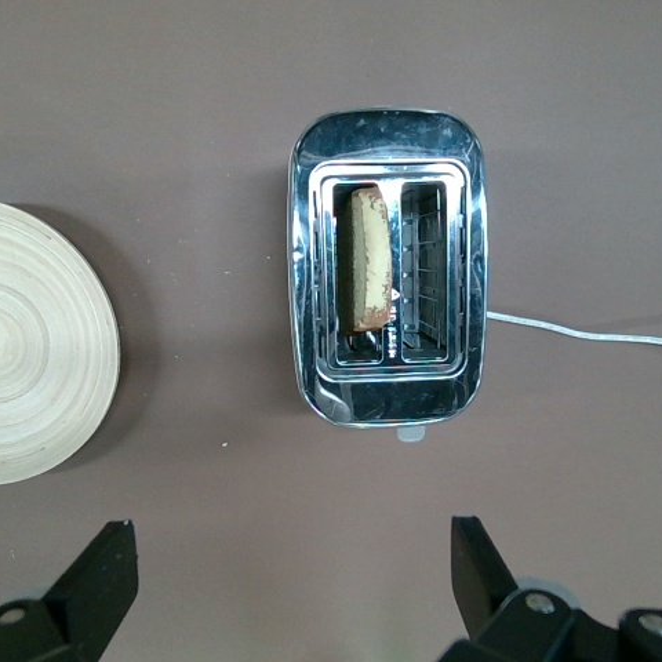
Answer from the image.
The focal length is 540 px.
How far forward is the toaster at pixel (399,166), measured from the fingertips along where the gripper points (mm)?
253 millimeters

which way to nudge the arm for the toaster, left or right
right

